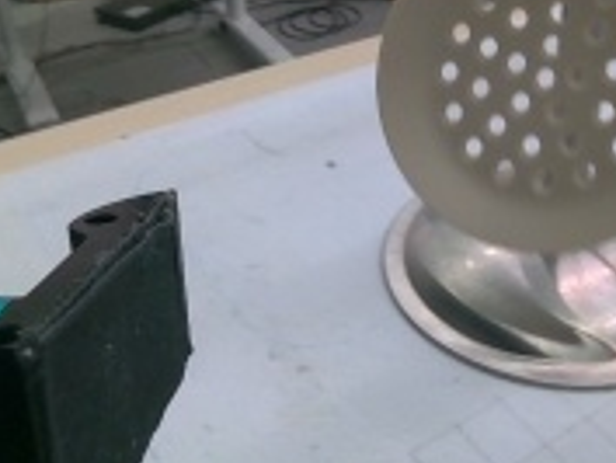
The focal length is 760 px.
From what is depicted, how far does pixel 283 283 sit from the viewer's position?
32.8 centimetres

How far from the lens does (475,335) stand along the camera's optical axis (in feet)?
0.950

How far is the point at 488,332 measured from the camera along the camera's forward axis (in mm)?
290

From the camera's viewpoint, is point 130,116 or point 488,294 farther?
point 130,116

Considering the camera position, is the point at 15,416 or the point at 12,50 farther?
the point at 12,50

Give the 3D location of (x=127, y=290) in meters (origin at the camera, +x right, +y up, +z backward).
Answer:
(-0.018, -0.006, -0.081)

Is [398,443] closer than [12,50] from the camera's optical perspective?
Yes

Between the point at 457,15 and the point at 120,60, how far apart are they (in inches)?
76.76

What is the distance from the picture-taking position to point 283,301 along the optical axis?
1.045 feet

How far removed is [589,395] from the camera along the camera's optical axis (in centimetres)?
26.5

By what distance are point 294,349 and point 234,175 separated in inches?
5.12

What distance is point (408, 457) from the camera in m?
0.252

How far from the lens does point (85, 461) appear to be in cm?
7.3

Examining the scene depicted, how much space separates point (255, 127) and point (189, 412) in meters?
0.205

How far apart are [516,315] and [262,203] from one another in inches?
5.54

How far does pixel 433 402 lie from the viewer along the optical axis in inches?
10.62

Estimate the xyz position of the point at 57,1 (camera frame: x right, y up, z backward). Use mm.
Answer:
(-780, 725, -2445)

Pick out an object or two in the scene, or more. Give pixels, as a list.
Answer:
- spoon (548, 99)
